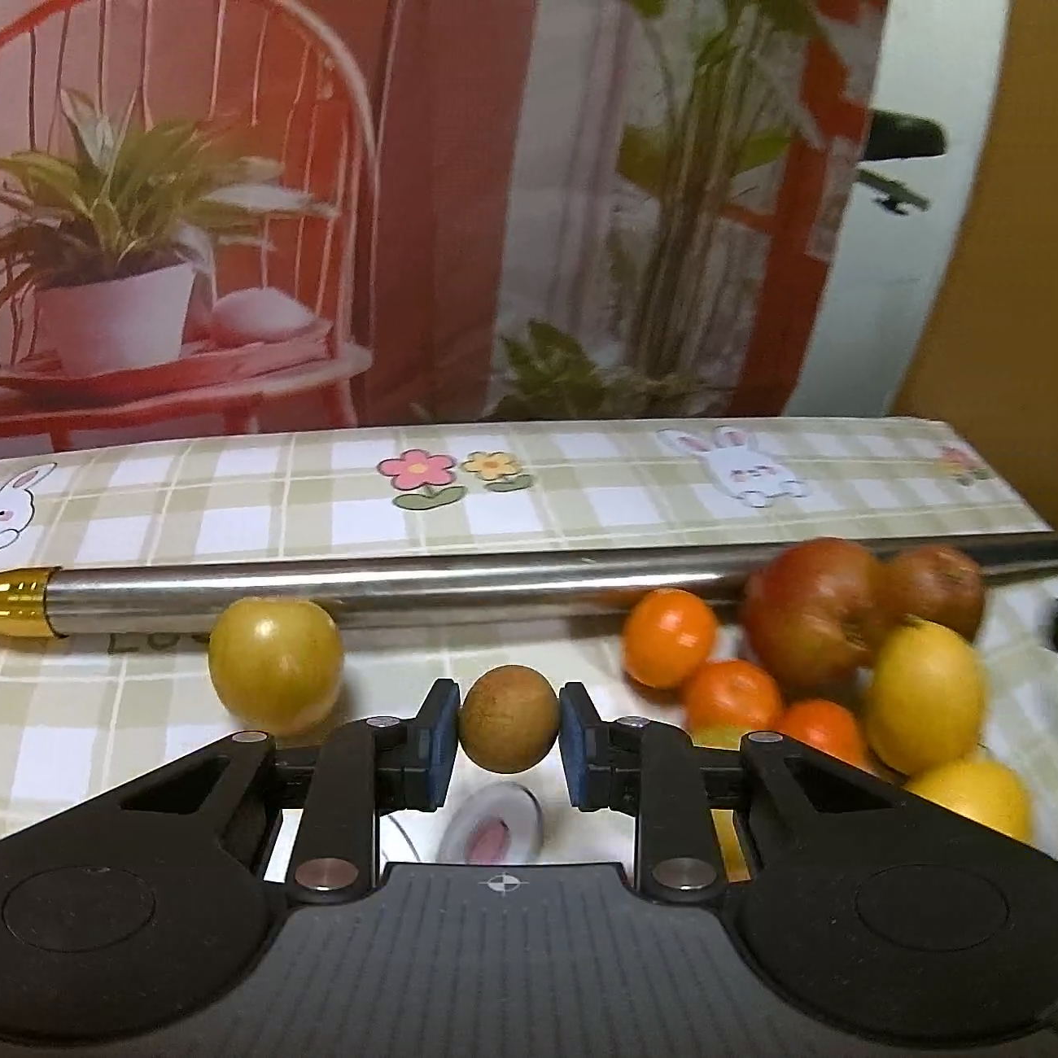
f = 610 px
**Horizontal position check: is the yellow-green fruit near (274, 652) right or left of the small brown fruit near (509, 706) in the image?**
Left.

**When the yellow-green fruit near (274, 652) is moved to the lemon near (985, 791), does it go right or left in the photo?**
Right.

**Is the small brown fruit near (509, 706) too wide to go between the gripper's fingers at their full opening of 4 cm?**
No.

